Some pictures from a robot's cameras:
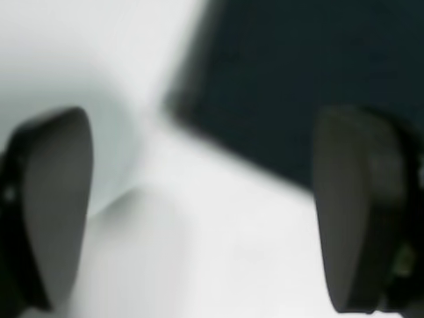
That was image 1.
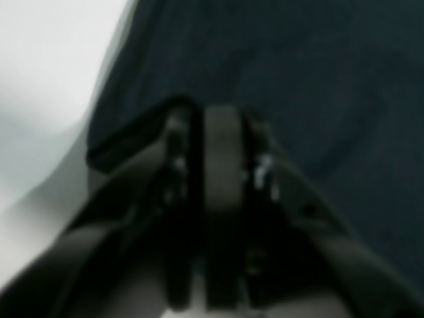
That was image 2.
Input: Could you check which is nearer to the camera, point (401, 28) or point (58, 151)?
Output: Point (58, 151)
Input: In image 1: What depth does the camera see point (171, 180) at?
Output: Roughly 0.145 meters
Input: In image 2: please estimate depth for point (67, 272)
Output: Roughly 0.068 meters
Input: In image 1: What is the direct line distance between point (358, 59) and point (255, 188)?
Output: Roughly 0.074 meters
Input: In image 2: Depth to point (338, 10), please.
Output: Roughly 0.309 meters
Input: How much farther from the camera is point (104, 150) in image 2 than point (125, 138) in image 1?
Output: 0.077 meters
